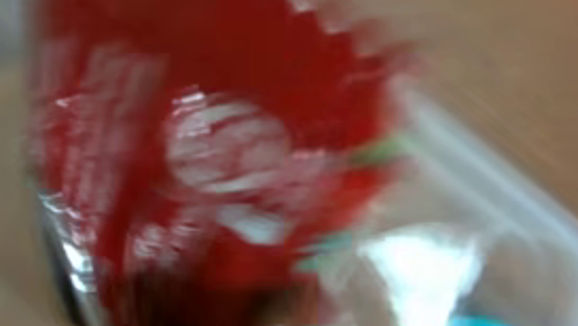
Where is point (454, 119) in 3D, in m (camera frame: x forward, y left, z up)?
(0.287, -0.063, 0.017)

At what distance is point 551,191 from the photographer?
31.1cm

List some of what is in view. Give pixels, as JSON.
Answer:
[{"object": "red packet", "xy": [191, 145]}]

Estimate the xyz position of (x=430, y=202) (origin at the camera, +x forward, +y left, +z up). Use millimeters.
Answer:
(288, -54, -15)

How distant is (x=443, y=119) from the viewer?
0.936 ft

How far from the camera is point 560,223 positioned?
12.39 inches

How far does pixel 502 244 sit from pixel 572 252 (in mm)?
36

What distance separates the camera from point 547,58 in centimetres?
30.1

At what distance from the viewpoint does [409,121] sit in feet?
0.916

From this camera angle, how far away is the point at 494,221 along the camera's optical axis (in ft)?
0.988

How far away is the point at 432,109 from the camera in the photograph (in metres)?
0.283

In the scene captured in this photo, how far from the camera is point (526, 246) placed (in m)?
0.309
